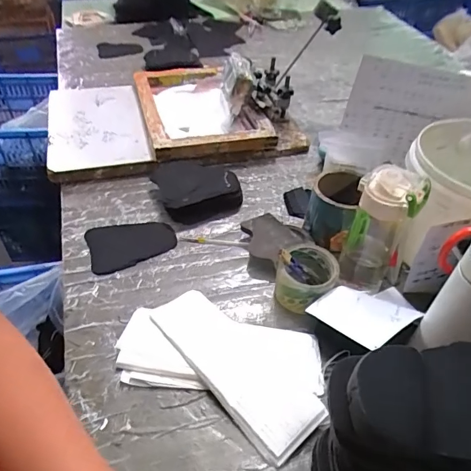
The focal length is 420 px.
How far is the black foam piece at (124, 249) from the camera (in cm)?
72.5
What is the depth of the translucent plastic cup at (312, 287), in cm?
64.5
